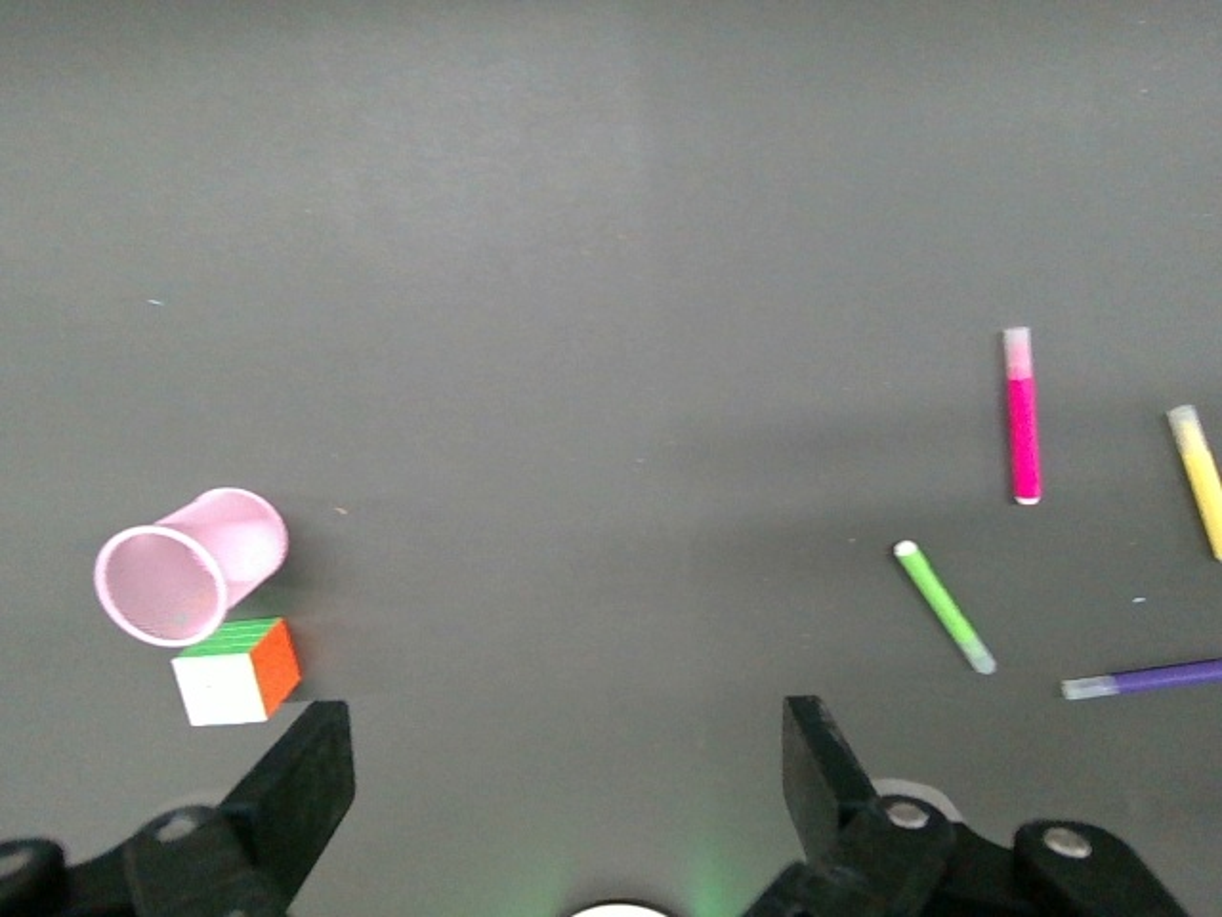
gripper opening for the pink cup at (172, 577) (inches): 3.3
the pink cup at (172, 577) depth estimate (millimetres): 546
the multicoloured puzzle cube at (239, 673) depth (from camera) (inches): 21.9
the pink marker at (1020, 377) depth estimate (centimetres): 52.4
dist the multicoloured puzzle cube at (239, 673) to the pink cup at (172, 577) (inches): 3.4
